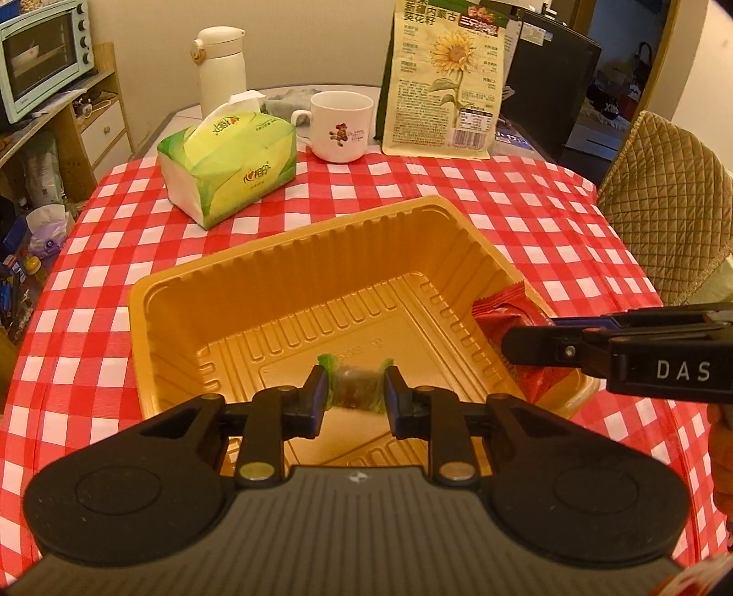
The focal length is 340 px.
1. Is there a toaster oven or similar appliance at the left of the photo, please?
Yes, there is.
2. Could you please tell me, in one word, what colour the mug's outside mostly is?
White
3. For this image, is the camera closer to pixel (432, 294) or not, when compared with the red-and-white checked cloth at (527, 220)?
Yes.
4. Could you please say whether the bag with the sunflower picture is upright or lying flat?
Standing upright
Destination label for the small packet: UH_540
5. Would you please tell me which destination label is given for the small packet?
UH_540
